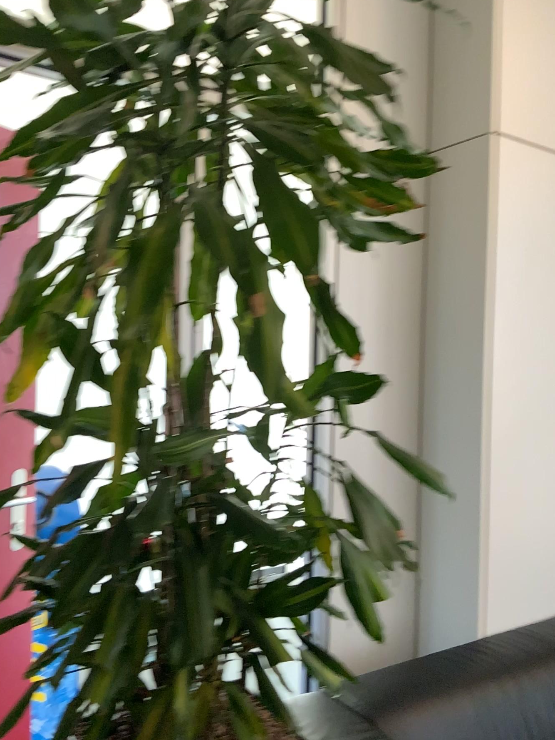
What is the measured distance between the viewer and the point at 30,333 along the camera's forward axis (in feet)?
3.79

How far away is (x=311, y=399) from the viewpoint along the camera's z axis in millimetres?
1003

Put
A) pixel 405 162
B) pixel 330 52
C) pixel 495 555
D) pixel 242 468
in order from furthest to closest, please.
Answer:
pixel 495 555 > pixel 242 468 > pixel 405 162 > pixel 330 52

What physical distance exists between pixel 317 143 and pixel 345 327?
41cm

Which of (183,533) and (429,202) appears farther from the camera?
(429,202)

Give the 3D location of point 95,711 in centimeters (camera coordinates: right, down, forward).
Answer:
(-29, 55, 105)

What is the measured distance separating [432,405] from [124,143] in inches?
56.2

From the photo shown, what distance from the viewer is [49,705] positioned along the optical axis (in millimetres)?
2044

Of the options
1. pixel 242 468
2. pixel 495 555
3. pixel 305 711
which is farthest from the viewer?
pixel 495 555

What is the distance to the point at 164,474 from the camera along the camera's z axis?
115 centimetres

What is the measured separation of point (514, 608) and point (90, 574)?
161 cm

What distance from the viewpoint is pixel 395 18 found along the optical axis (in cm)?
208

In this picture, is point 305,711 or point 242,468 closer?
point 242,468

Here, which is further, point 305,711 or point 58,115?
point 305,711

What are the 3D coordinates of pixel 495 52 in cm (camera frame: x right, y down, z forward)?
(65, -95, 200)

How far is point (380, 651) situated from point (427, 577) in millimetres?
273

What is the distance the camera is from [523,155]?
208 centimetres

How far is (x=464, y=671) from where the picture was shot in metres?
1.70

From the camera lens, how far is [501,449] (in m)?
2.03

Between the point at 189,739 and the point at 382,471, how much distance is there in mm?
1198

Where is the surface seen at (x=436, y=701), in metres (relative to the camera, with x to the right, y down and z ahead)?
(0.38, 0.80, 1.60)

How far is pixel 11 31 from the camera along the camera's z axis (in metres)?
1.02

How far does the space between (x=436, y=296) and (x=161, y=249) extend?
4.77ft
